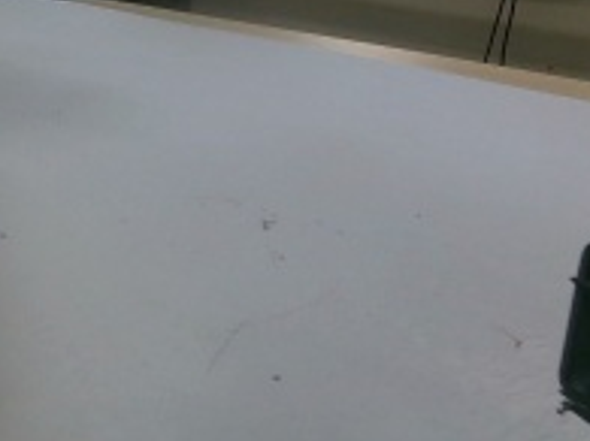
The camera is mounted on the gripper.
In the real scene, the point at (10, 113) and the point at (428, 7) are separated by 1.31 m, point to point.
Relative to the camera, the point at (527, 218) sits at a depth of 0.29 m.
Taking depth into account, the point at (295, 107) and the point at (527, 218) are 0.15 m apart.
